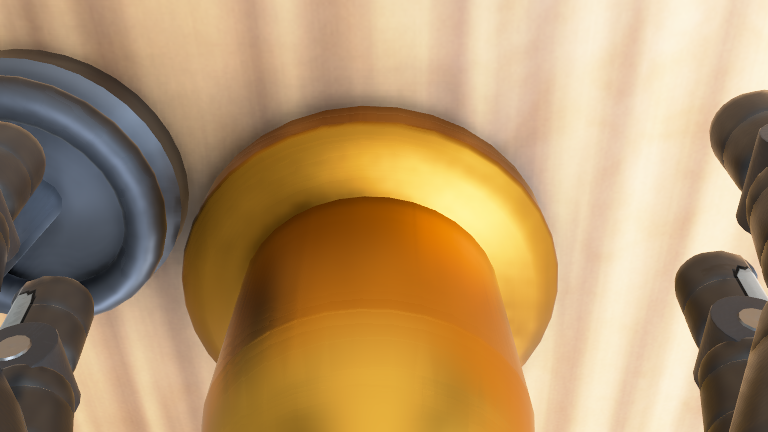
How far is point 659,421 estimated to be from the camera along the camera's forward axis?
34.4cm

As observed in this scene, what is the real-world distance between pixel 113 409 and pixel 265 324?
191 millimetres

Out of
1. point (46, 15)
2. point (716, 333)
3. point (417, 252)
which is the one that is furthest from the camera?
point (46, 15)

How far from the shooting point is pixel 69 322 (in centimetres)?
13.3

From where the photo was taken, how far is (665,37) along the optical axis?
0.241 m

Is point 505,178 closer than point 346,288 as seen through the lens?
No

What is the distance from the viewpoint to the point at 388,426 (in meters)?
0.161

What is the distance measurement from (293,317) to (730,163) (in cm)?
12.2

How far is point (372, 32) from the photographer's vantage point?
23.9 centimetres

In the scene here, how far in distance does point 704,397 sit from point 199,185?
21.3 cm

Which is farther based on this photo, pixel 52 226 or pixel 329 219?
pixel 52 226

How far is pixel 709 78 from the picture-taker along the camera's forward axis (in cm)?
24.9

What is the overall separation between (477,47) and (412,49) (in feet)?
0.081

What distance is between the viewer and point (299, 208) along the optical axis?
24.7 cm

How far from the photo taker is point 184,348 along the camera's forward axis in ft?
1.034

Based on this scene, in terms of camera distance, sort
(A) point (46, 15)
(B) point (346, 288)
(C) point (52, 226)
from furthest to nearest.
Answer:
(C) point (52, 226) > (A) point (46, 15) > (B) point (346, 288)

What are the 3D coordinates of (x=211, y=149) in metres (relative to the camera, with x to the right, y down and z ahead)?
(-0.071, -0.027, 0.262)

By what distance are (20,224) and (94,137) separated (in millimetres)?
41

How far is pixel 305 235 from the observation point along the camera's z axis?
0.229m

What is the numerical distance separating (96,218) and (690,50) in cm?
24.2

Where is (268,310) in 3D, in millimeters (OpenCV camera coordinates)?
(-36, 30, 199)

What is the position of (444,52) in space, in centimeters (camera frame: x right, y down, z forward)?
(2.3, -6.2, 24.3)

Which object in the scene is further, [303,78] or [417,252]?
[303,78]
